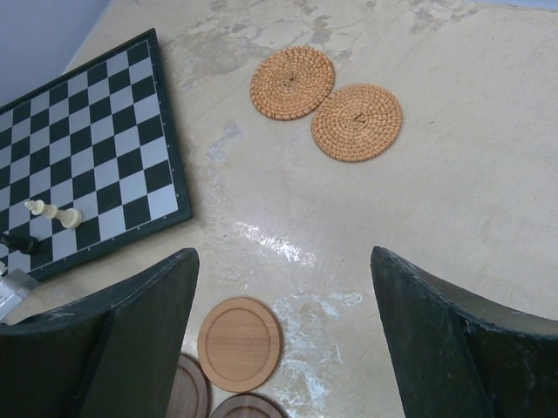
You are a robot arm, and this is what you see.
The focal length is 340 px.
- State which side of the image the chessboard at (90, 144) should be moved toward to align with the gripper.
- right
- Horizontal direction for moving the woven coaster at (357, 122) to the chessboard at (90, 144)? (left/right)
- left
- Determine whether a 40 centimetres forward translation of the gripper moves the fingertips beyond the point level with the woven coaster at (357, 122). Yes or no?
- yes
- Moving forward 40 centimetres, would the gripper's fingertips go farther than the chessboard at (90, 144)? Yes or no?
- yes
